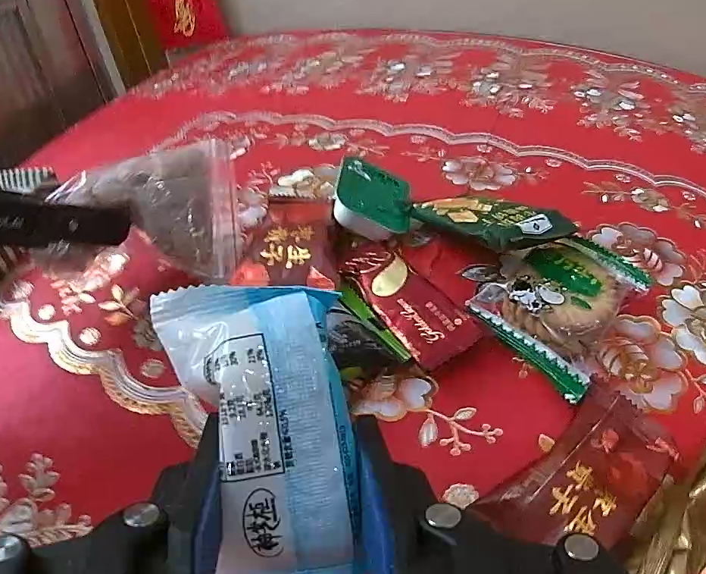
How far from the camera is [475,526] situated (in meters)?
0.076

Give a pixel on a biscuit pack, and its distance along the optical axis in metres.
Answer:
(555, 309), 0.179 metres

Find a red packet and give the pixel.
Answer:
[288,247]

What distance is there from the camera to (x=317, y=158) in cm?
32.7

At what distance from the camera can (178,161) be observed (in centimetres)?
23.3

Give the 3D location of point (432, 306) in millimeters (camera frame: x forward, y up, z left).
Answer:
(198, -8, -34)

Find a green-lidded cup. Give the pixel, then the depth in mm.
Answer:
(368,194), 247 mm

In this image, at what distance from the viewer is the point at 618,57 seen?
46.3 cm

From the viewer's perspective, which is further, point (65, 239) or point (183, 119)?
point (183, 119)

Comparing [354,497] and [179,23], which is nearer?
[354,497]

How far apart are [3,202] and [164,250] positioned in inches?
3.83

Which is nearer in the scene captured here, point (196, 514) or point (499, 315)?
point (196, 514)

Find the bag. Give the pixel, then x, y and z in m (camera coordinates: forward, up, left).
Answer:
(176, 202), at (0.222, 0.043, 0.089)

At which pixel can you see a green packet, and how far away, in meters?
(493, 221), 0.208 meters

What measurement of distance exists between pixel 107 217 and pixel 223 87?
345mm

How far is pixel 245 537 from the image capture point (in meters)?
0.090

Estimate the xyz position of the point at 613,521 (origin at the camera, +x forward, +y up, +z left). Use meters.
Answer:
(0.116, -0.071, -0.084)

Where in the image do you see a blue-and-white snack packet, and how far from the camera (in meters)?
(266, 399), 0.101 meters

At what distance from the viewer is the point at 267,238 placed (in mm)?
231

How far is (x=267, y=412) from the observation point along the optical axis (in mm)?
99

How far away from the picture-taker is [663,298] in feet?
0.660

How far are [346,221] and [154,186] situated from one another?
9.9 centimetres

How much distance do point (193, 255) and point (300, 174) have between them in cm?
11.7
